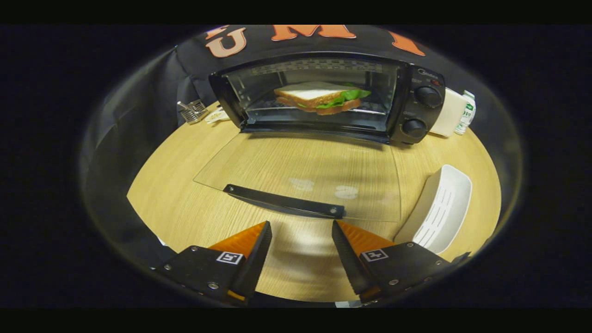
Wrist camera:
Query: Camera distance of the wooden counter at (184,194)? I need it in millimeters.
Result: 263 mm
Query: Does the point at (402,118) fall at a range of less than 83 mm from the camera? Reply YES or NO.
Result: NO
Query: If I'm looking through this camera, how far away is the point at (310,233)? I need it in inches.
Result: 7.0 in
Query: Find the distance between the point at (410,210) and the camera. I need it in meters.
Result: 0.169 m
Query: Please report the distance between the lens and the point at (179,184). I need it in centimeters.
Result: 29.2 cm
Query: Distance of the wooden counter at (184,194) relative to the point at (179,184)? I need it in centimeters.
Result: 5.9 cm
